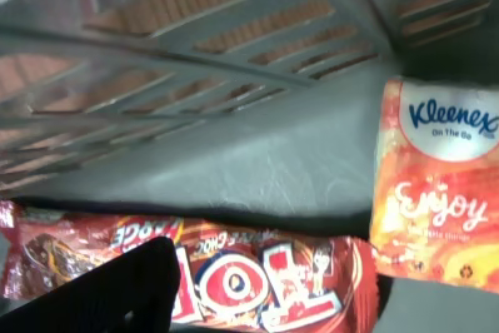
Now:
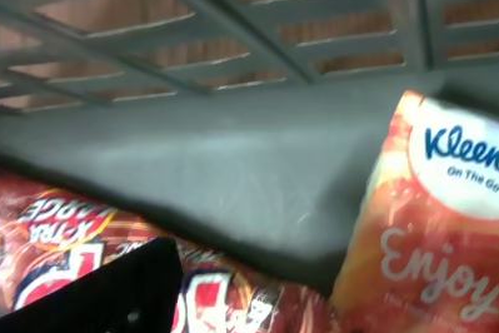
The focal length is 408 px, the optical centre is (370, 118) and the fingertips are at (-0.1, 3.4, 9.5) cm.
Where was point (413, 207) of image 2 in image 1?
[412, 164]
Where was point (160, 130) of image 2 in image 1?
[195, 150]
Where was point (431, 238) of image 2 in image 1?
[431, 182]
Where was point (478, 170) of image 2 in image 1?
[453, 127]
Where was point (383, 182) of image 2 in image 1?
[387, 152]
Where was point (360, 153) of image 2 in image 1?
[362, 129]
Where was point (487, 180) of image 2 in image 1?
[461, 133]
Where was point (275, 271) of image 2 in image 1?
[323, 230]
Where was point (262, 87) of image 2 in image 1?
[272, 99]
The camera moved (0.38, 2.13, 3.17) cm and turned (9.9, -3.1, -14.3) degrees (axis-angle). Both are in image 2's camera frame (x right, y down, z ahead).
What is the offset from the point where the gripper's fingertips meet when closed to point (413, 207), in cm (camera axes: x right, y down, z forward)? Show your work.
In image 1: (412, 164)
Lens distortion: small
Corrected for the turn = (412, 164) rotated by (-9.9, 3.1, 14.3) degrees = (414, 250)
Parallax in y = 250 − 207 = 43 px
Pixels from centre = 250 − 118 = 132 px
Depth = (focal length × move down − pixels from centre × move ahead) / parallax = (408 × 2.13 − 132 × 3.17) / 43 = (869.04 − 418.44) / 43 = 450.6 / 43 = 10.5 cm
Right of the camera = (x − centre x) × depth / focal length = (413 − 370) × 10.5 / 408 = 1.1 cm
Down from the camera = (y − centre y) × depth / focal length = (207 − 118) × 10.5 / 408 = 2.3 cm
From the fingertips = (right, down, depth) − fingertips = (1.1, 2.3, 10.5) − (-0.1, 3.4, 9.5) = (1.2, -1.1, 1.0) cm
If I closed now, would that point be between the fingertips? maybe
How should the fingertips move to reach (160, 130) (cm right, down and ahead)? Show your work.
In image 1: (195, 150)
Lens distortion: small
Corrected for the turn = (195, 150) rotated by (-9.9, 3.1, 14.3) degrees = (206, 178)
Parallax in y = 178 − 130 = 48 px
Pixels from centre = 178 − 118 = 60 px
Depth = (focal length × move down − pixels from centre × move ahead) / parallax = (408 × 2.13 − 60 × 3.17) / 48 = (869.04 − 190.2) / 48 = 678.84 / 48 = 14.1 cm
Right of the camera = (x − centre x) × depth / focal length = (160 − 370) × 14.1 / 408 = -7.3 cm
Down from the camera = (y − centre y) × depth / focal length = (130 − 118) × 14.1 / 408 = 0.4 cm
From the fingertips = (right, down, depth) − fingertips = (-7.3, 0.4, 14.1) − (-0.1, 3.4, 9.5) = (-7.2, -3.0, 4.6) cm
If I closed now, would that point be between the fingertips? no
